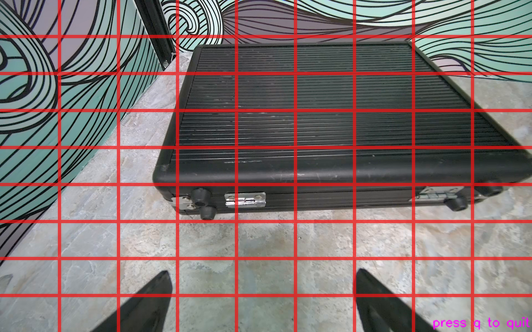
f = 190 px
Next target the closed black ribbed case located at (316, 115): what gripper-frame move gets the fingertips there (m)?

Right by 0.051 m; up by 0.050 m; forward by 0.118 m

